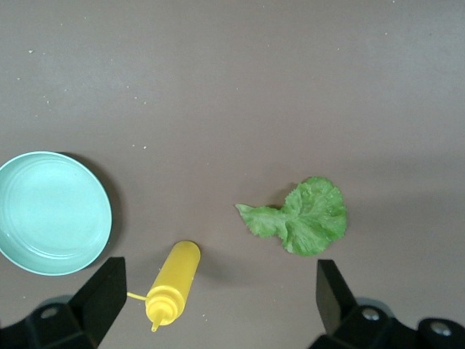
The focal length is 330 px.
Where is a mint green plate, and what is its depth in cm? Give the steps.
Pixel: (46, 205)
Edge pixels: (1, 167), (93, 259)
Apparent size = sqrt((93 - 1)**2 + (259 - 167)**2) = 130 px
Actual size ~ 19.9 cm
Distance from the camera = focal length * actual size / apparent size = 330 * 19.9 / 130 = 50.5 cm
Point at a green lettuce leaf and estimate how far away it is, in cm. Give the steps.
Pixel: (309, 220)
Edge pixels: (257, 236), (344, 204)
Apparent size = sqrt((344 - 257)**2 + (236 - 204)**2) = 93 px
Actual size ~ 14.5 cm
Distance from the camera = focal length * actual size / apparent size = 330 * 14.5 / 93 = 51.5 cm
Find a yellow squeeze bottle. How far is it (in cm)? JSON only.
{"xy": [166, 298], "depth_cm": 38.0}
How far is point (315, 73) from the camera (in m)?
0.49
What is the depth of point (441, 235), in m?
0.51
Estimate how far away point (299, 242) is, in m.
0.51
